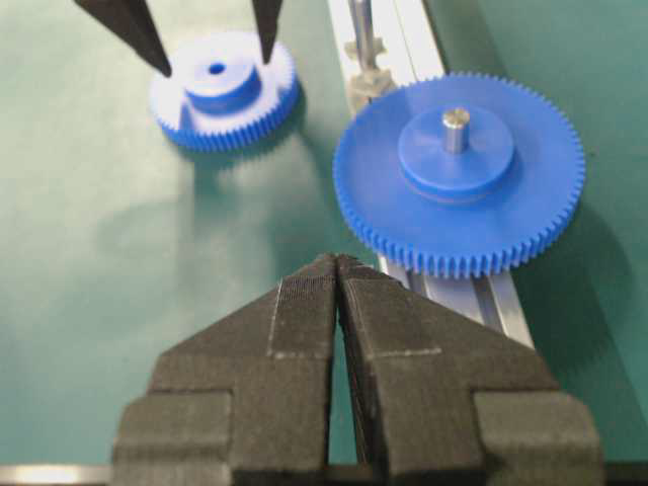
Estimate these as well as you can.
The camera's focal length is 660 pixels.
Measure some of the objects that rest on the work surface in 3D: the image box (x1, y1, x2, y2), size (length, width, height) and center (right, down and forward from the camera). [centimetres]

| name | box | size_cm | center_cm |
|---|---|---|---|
| small blue gear | [150, 31, 299, 152] | [9.4, 9.2, 2.6] | [-6.6, -10.1, 43.0] |

